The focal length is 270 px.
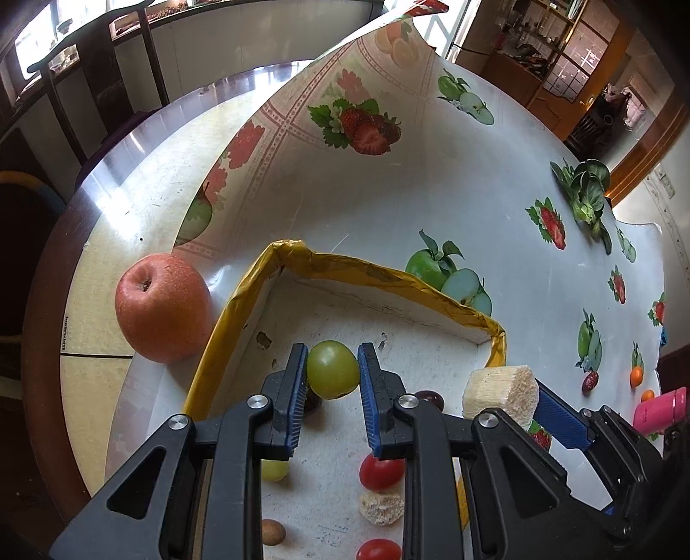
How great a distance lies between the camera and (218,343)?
0.434 ft

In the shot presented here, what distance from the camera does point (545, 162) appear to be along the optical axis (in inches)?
10.60

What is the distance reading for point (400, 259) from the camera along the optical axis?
21.1 centimetres

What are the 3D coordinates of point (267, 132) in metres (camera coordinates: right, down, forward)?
(-0.053, -0.123, 0.188)

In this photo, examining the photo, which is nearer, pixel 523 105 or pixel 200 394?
pixel 200 394

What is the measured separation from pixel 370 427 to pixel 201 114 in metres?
0.467

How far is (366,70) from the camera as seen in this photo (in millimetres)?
210

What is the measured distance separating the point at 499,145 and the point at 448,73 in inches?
4.95

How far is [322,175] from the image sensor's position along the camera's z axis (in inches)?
8.54

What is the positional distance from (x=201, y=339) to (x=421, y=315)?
157 mm

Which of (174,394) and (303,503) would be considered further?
(174,394)

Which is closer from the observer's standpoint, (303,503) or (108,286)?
(303,503)

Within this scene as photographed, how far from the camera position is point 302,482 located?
14.6 cm

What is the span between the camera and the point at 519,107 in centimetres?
26.9

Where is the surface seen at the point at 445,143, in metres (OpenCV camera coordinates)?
(0.121, -0.148, 0.236)

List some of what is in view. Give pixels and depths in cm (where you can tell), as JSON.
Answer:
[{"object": "red apple", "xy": [163, 308], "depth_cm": 12.7}, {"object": "green round fruit", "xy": [332, 369], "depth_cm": 11.0}, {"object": "pink bottle", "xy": [659, 409]}]

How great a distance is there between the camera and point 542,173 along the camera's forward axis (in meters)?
0.261

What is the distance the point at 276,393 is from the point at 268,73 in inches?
22.85
